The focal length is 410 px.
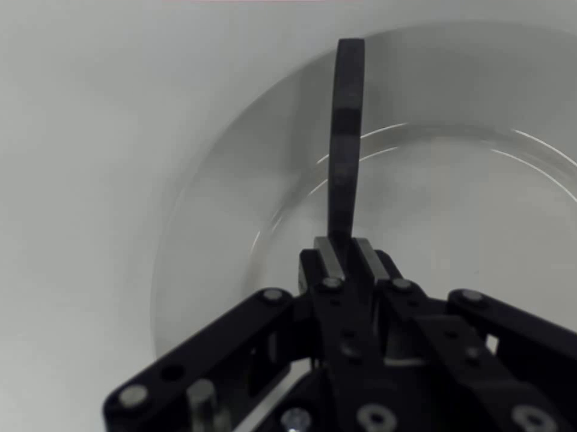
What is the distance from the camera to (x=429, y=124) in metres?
0.19

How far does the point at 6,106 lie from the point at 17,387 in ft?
0.49

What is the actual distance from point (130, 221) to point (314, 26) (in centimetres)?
12.9

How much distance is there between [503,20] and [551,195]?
81 mm

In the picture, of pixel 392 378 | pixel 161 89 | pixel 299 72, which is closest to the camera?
pixel 392 378

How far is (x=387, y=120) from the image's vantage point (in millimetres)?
185

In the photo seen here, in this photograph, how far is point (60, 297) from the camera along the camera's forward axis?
206mm

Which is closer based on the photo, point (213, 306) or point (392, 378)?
point (392, 378)

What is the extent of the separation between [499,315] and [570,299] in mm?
104

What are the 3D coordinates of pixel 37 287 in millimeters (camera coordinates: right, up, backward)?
(-131, -37, -206)

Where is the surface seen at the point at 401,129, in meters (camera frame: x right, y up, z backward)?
(0.050, 0.038, -0.187)

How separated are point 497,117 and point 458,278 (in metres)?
0.07

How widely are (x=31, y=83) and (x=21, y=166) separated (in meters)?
0.04

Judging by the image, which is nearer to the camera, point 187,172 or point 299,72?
point 299,72

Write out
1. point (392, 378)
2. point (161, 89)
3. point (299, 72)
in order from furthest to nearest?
point (161, 89), point (299, 72), point (392, 378)

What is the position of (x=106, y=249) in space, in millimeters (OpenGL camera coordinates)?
(-93, -17, -203)

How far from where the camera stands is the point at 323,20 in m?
0.19

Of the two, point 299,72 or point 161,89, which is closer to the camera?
point 299,72

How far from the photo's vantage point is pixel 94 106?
0.20 metres

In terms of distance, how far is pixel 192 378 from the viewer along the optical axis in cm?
8.4

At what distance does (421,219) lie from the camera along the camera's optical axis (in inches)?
7.55

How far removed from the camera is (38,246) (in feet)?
0.67

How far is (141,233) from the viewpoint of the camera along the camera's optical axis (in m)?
0.20
